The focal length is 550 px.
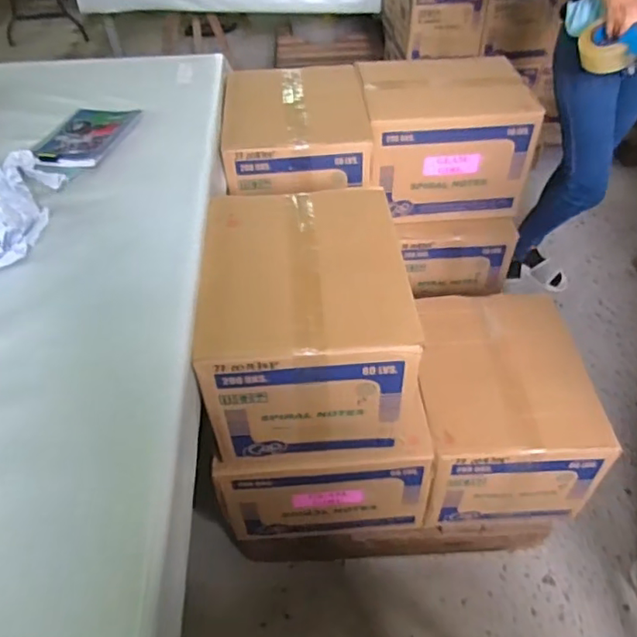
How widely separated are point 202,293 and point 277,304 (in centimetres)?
12.7

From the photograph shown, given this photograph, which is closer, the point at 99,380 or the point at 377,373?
the point at 99,380

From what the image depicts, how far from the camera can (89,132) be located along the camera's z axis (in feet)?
3.741

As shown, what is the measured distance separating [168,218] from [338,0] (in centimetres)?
205.5

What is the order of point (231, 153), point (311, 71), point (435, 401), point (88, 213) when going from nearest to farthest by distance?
point (88, 213)
point (435, 401)
point (231, 153)
point (311, 71)

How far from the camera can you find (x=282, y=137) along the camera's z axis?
1238 mm

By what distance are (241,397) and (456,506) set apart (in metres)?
0.538

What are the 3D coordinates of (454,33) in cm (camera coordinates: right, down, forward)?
(51.7, -108.3, 209.2)

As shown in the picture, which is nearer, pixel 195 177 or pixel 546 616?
pixel 195 177

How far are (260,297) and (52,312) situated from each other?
0.997 ft

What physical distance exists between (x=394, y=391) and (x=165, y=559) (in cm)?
41.8

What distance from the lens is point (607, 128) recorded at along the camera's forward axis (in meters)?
1.432

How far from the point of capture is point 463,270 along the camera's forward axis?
1502mm

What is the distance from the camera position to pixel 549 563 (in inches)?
51.36

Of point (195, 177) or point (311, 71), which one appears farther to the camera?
point (311, 71)

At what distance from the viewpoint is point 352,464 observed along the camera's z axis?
1.022 metres

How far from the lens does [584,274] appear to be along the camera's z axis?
2.005 meters

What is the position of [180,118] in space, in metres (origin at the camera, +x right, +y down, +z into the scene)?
(-0.296, -0.427, 1.177)

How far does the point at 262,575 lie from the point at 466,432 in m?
0.641

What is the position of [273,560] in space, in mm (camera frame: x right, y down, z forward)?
(-110, 585, 1330)

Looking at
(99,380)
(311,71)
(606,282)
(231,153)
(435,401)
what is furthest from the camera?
(606,282)

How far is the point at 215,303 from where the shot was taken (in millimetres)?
874

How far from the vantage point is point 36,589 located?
546 mm
